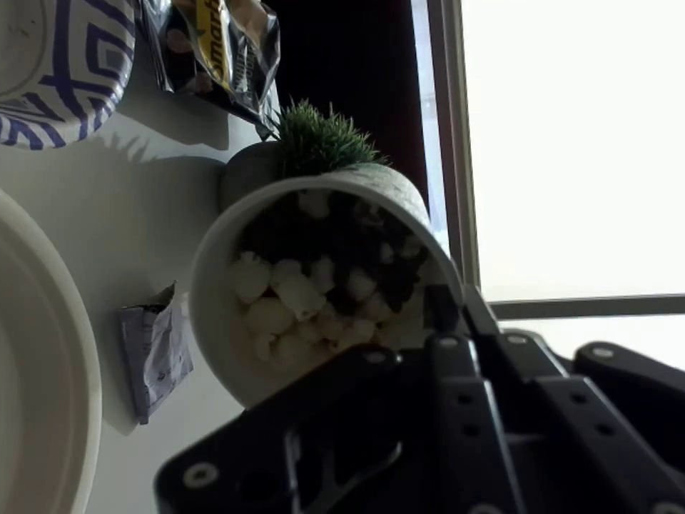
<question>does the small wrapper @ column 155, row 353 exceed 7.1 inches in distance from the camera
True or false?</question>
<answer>true</answer>
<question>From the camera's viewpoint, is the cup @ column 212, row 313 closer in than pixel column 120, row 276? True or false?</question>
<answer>true</answer>
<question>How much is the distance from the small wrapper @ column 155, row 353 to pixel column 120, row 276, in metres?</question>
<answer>0.049 metres</answer>
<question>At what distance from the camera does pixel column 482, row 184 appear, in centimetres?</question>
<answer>129.0 centimetres</answer>
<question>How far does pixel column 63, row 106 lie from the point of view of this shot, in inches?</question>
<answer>9.3 inches</answer>
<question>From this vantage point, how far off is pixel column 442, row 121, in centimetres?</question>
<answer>120.7 centimetres</answer>
